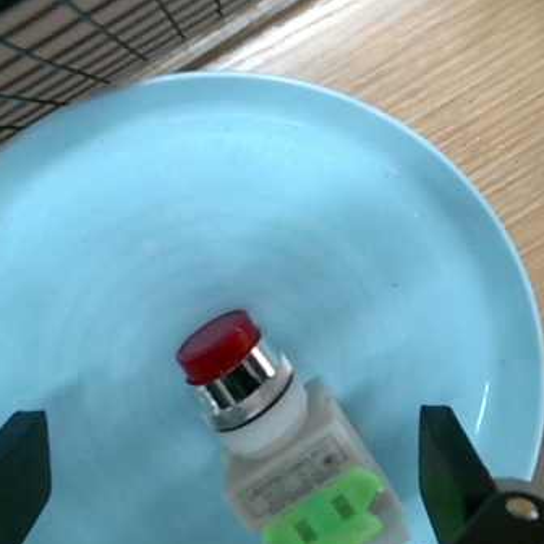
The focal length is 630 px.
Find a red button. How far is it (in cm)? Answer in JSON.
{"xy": [227, 339], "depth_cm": 16.9}
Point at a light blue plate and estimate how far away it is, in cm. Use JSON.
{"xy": [172, 201], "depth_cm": 18.5}
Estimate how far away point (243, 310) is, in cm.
19.1
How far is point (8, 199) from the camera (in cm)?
17.3
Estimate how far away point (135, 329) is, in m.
0.19
